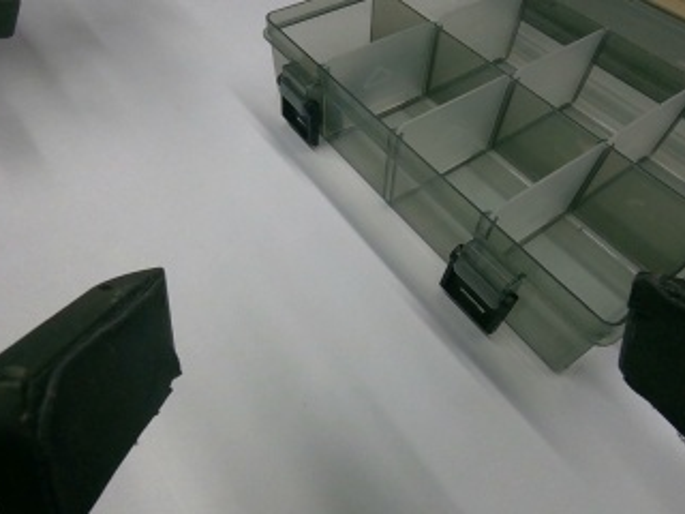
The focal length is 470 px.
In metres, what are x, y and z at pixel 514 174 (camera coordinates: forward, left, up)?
(0.215, -0.081, 0.039)

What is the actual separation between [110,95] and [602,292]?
0.833 ft

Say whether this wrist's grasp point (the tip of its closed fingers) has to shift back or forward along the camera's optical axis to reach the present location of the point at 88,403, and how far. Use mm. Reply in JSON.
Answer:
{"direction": "back", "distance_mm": 50}

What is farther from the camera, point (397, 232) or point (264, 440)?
point (397, 232)

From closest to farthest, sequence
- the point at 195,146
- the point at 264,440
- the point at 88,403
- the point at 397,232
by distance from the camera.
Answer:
the point at 88,403, the point at 264,440, the point at 397,232, the point at 195,146

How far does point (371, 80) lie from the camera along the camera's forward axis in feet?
0.703

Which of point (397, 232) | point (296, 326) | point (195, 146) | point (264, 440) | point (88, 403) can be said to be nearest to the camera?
point (88, 403)

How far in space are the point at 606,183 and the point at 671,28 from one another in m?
0.195

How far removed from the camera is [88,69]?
25.8 cm

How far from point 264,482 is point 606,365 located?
125mm

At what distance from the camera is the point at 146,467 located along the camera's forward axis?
0.146m

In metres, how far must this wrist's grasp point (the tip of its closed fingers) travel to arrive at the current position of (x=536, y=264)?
0.052

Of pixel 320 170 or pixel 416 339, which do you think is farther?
pixel 320 170

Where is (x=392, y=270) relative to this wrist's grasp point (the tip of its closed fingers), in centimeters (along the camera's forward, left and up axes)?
(7.4, -0.8, 0.1)

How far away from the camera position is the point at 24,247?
0.627ft

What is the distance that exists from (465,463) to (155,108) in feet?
0.714

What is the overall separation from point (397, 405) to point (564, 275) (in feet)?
0.287

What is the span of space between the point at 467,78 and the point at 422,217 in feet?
0.258

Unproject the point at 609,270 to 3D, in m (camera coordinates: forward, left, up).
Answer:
(0.186, -0.109, -0.006)

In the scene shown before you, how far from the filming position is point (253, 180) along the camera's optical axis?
213 millimetres

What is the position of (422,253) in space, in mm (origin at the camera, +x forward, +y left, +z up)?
(191, -33, 1)

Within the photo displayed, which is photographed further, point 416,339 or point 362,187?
point 362,187

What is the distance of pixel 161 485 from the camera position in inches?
5.63

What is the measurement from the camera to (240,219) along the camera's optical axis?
0.201m

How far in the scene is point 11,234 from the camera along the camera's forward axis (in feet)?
0.638

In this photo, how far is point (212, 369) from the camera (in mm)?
164

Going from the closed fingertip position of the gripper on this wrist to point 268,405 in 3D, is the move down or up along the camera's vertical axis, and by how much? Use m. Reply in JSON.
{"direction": "down", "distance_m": 0.043}
